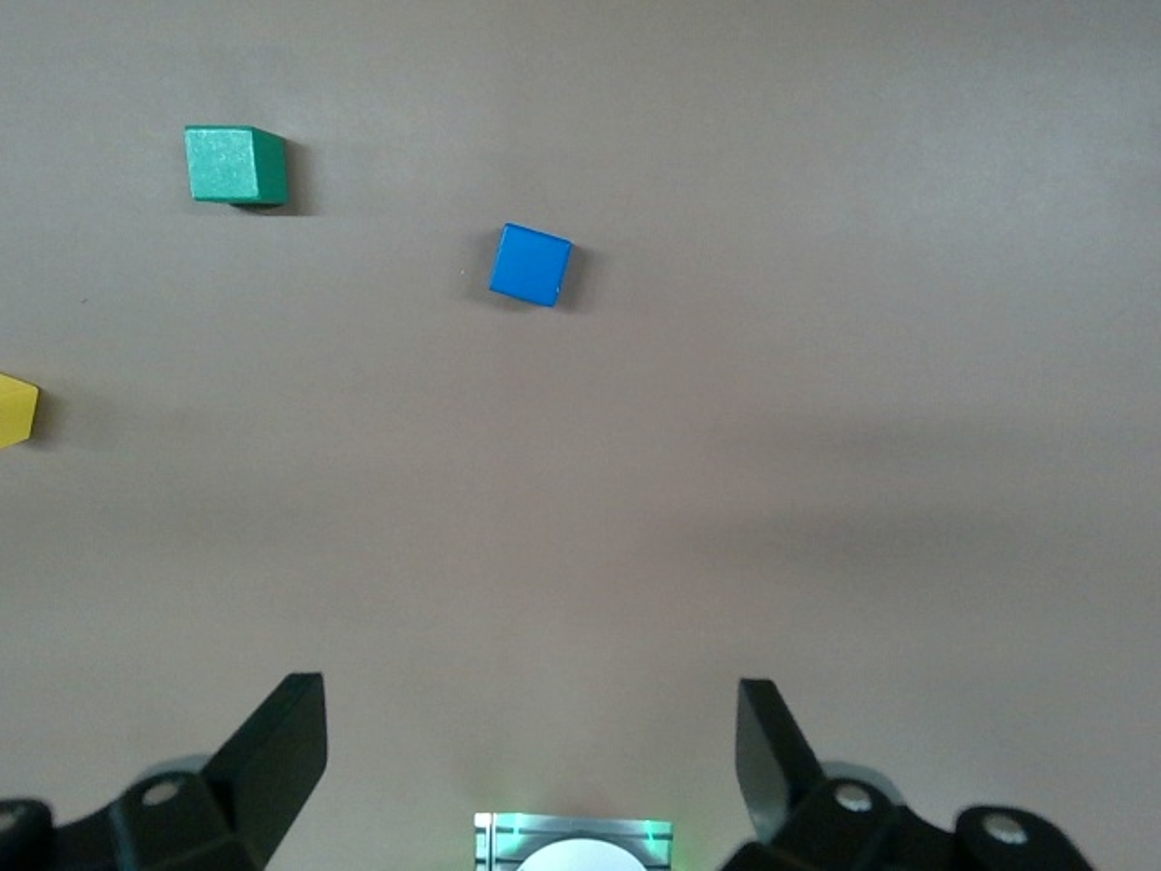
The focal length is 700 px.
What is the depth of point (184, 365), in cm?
57.2
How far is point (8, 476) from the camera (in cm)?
59.8
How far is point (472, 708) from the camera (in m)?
0.654
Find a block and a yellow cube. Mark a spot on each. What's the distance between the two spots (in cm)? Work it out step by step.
Block: at (236, 162), depth ≈ 48.5 cm
Yellow cube: at (19, 398), depth ≈ 56.2 cm
Difference in the image plane ≈ 26.8 cm
Depth difference = 56.2 - 48.5 = 7.7 cm
Distance = sqrt(difference in the image plane^2 + depth difference^2) = sqrt(26.8^2 + 7.7^2) = 27.9 cm
